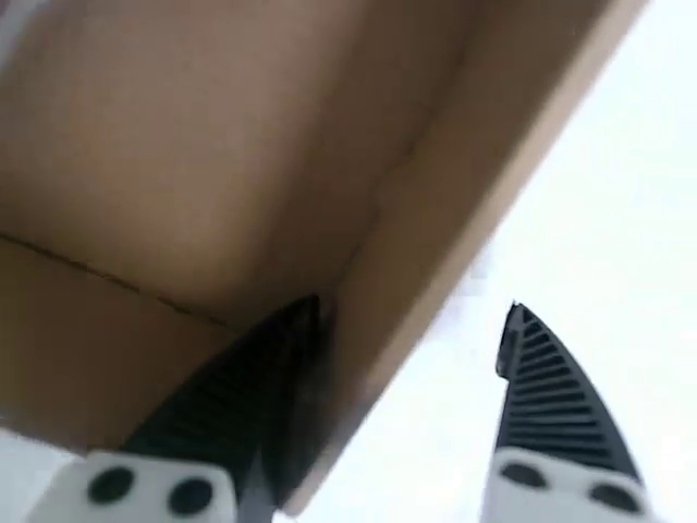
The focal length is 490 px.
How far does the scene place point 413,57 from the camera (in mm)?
124

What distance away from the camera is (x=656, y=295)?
0.493 feet

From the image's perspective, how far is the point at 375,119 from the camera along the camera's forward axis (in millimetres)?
130

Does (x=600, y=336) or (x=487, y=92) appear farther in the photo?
(x=600, y=336)

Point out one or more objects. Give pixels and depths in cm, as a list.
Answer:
- cardboard box [218, 142]: 13.0 cm

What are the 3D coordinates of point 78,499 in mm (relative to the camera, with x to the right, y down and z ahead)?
(-37, 34, 69)

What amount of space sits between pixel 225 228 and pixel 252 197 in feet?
0.039

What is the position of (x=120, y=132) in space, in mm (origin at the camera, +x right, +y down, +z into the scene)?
(-57, -32, 128)

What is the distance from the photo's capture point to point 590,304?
15.1 cm

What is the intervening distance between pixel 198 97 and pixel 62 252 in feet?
0.201

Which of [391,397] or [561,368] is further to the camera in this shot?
[391,397]

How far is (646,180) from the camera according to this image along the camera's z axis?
137mm

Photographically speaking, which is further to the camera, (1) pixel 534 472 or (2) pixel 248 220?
(2) pixel 248 220

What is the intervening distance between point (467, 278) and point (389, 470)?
79 millimetres

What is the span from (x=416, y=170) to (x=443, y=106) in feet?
0.058

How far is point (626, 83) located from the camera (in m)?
0.128

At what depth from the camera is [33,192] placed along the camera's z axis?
0.136 metres

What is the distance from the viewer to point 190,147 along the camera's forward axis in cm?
13.0
